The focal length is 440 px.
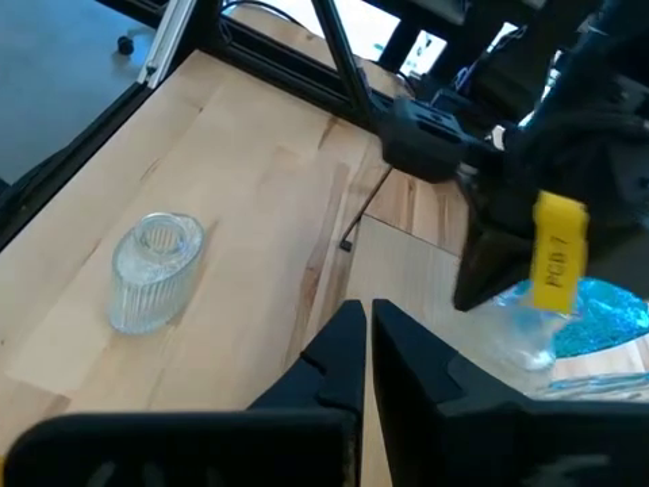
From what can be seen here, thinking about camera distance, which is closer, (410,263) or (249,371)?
(249,371)

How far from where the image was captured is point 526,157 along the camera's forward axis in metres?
0.206

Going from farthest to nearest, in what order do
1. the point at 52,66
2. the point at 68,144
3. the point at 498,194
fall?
1. the point at 52,66
2. the point at 68,144
3. the point at 498,194

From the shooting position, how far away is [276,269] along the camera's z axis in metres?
0.390

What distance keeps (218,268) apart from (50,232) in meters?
0.128

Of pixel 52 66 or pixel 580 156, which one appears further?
pixel 52 66

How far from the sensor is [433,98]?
2.100ft

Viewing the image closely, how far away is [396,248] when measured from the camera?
399 millimetres

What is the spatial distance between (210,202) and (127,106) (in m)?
0.140

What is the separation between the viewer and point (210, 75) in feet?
1.723

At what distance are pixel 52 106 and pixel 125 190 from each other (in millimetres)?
1350

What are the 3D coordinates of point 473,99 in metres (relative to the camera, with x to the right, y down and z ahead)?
(0.194, -0.187, 0.566)

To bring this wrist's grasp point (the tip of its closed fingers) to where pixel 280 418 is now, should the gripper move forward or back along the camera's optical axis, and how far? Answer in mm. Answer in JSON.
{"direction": "back", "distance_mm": 74}

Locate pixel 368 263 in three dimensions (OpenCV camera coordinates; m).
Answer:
(0.038, 0.017, 0.374)

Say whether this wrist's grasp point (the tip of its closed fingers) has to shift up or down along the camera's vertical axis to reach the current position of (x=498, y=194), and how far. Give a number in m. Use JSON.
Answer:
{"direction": "up", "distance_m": 0.043}

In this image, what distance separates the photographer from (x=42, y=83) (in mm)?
1489

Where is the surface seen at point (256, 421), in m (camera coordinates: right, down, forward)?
(-0.005, 0.014, 0.035)

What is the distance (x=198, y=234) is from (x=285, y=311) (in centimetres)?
10.9

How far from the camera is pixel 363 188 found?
50.6cm

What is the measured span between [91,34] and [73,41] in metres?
0.087

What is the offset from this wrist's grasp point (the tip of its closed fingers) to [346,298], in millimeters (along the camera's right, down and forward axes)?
(7, 24, 235)

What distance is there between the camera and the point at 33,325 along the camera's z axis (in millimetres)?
288

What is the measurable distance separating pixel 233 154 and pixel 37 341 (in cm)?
25.2

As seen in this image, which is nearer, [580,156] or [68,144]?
[580,156]

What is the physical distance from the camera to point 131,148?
41.0 centimetres

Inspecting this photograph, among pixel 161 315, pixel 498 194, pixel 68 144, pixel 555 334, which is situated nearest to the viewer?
pixel 498 194

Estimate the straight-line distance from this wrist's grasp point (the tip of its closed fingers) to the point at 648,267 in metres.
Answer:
0.137
